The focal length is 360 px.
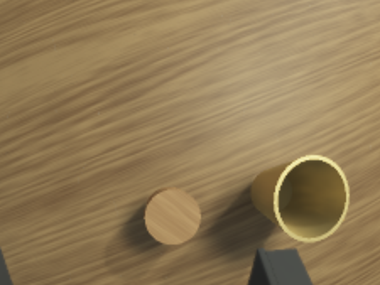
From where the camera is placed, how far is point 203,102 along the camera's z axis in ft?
1.14

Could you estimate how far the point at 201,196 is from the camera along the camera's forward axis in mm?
339

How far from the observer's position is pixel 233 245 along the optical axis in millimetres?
340

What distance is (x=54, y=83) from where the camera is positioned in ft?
1.08

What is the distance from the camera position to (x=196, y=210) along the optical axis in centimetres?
29.5

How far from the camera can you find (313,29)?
0.37m
